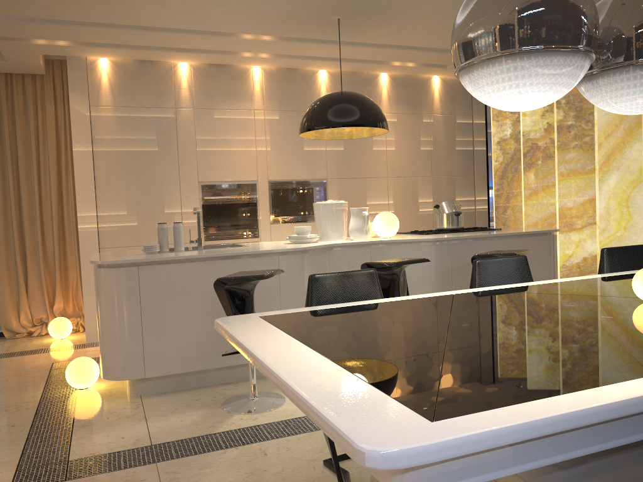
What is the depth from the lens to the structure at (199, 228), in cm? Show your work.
Edges: (197, 207), (198, 249)
Physical span parallel to the image plane ≈ 30.5 cm
Span in pixels = √((198 - 197)² + (249 - 207)²) = 42 px
Focal length ≈ 560 px
Depth = focal length × physical span / span in pixels = 560 × 30.5 / 42 = 406.7 cm
